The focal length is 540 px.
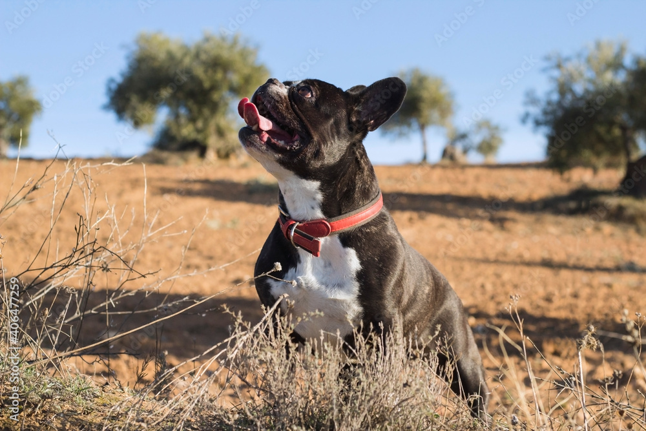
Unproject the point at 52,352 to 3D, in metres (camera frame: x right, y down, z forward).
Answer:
(-1.32, 0.67, 2.65)

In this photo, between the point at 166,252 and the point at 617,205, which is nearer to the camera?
the point at 166,252

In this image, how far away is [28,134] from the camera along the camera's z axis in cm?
3259

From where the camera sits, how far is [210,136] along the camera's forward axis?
70.1 ft

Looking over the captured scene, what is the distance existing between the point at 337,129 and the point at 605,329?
15.6 ft

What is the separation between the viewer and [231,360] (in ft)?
6.95

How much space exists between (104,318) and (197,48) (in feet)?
59.7

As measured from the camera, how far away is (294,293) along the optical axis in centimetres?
290

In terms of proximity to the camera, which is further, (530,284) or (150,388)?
(530,284)

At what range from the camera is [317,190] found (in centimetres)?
300

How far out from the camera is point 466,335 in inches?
138

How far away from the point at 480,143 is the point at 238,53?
17.4 m

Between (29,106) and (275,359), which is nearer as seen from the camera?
(275,359)

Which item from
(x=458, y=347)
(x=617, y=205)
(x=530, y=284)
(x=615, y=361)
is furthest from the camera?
(x=617, y=205)

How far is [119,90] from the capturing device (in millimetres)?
23500

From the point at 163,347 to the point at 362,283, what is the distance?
120 inches

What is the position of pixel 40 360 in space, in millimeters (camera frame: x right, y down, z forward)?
(-1240, 638, 2379)

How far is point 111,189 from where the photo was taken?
1251cm

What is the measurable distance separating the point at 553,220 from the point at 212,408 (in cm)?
1283

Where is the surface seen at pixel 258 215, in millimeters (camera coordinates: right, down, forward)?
(-1366, 0, 11523)

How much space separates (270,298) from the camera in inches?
118

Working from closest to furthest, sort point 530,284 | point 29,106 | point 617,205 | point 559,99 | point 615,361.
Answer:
point 615,361 → point 530,284 → point 617,205 → point 559,99 → point 29,106

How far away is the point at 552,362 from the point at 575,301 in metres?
2.68
